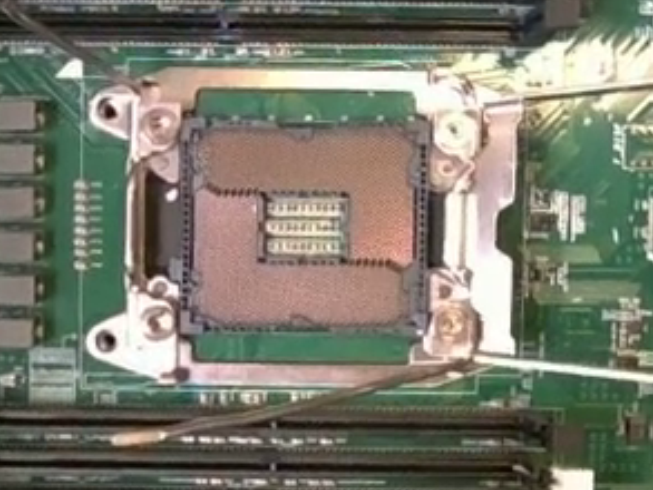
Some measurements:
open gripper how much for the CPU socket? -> 8.6 cm.
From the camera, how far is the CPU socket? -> 21.2 cm.
